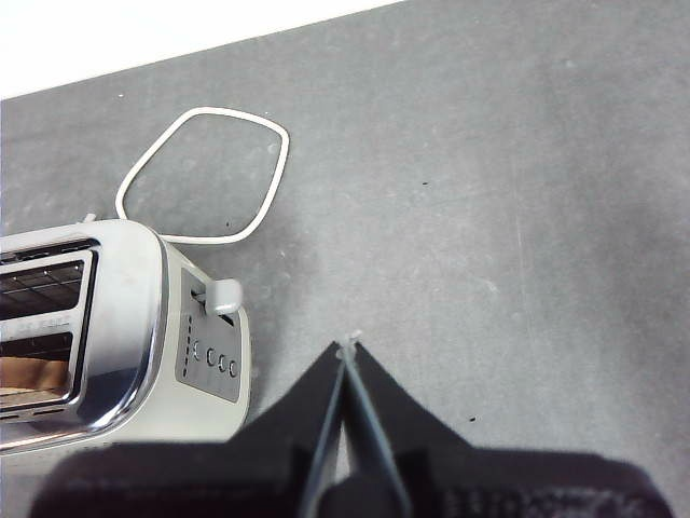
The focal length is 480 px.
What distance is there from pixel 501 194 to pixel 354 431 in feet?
1.42

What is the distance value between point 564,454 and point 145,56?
0.76 m

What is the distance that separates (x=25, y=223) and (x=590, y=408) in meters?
0.65

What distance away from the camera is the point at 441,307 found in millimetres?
464

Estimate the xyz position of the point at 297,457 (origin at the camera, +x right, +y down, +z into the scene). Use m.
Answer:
(-0.007, 0.026, 0.063)

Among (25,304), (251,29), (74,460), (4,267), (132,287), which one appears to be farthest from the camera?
(251,29)

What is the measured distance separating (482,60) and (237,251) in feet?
1.19

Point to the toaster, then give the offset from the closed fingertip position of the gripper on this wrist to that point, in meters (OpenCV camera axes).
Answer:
(120,336), offset (-0.147, 0.024, 0.175)

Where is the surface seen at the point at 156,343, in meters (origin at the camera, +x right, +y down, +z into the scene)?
(-0.124, 0.055, 0.308)

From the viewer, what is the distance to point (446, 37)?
0.60 metres

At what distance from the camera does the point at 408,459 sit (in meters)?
0.07

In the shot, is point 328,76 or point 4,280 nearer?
point 4,280

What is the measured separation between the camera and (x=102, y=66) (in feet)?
2.25

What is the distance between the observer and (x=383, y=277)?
0.49 metres

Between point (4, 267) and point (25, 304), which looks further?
point (25, 304)

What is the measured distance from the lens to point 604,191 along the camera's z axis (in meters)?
0.48

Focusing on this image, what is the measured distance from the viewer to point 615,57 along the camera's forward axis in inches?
21.45

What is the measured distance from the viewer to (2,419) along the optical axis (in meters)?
0.29
